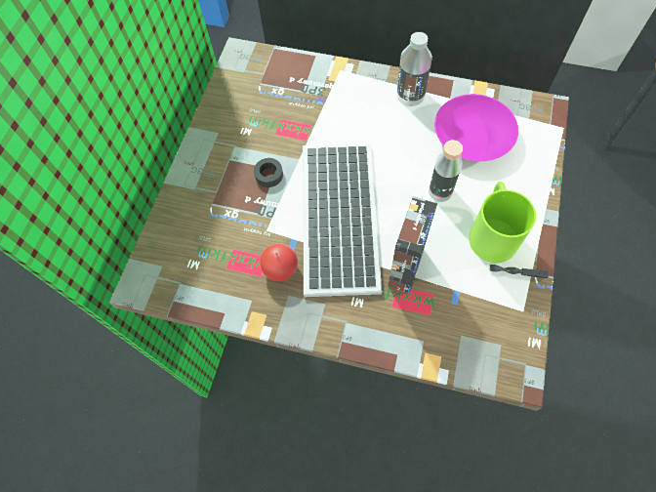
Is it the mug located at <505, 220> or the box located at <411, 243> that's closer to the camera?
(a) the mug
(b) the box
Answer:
(b) the box
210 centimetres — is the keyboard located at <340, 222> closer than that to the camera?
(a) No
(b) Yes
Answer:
(b) Yes
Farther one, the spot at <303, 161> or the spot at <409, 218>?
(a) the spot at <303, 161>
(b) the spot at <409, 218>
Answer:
(a) the spot at <303, 161>
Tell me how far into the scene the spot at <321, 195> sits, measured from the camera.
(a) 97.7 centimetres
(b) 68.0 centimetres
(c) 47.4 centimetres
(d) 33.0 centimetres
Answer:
(a) 97.7 centimetres
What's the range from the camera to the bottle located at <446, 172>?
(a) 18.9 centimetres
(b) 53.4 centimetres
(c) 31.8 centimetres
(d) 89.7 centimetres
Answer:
(d) 89.7 centimetres
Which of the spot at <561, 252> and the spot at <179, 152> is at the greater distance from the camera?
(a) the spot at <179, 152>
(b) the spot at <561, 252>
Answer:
(b) the spot at <561, 252>
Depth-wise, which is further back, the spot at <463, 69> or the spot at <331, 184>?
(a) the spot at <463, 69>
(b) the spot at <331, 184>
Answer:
(a) the spot at <463, 69>
